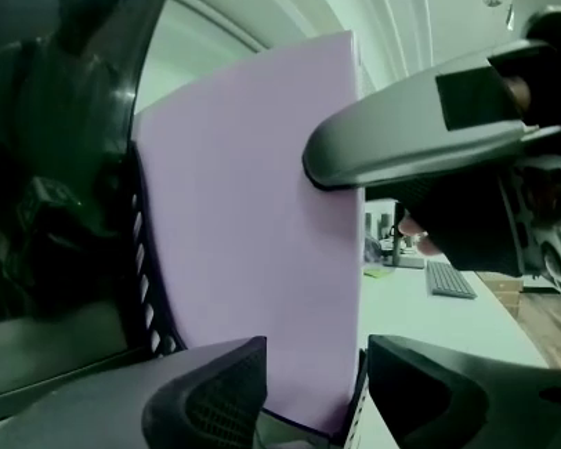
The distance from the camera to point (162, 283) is 14.4 cm.
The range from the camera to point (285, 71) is 9.8 cm.
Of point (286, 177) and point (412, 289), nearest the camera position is point (286, 177).
